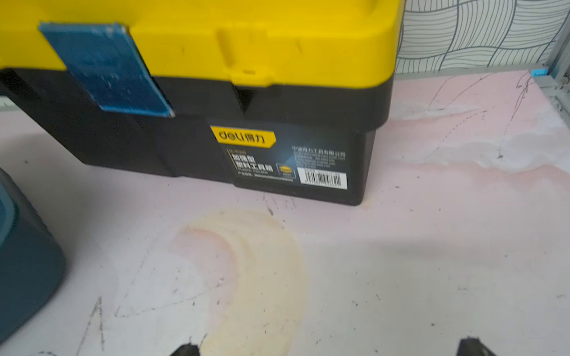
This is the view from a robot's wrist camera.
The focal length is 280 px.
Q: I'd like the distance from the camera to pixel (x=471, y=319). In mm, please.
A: 176
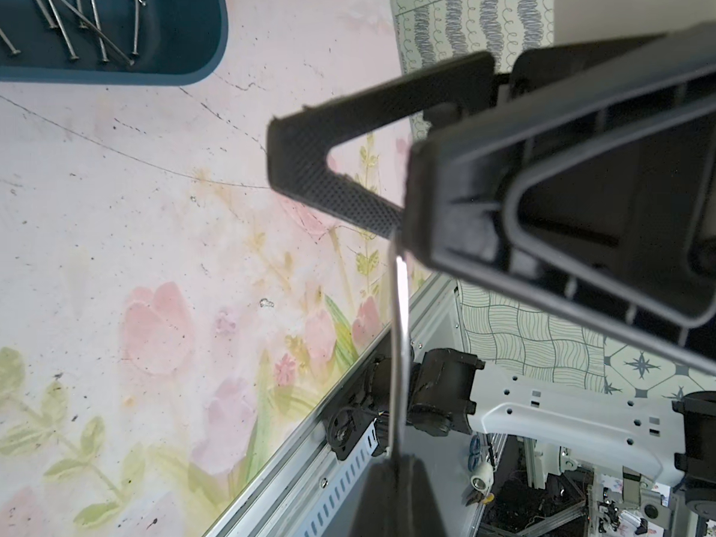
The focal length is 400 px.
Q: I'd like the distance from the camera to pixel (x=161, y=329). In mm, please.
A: 322
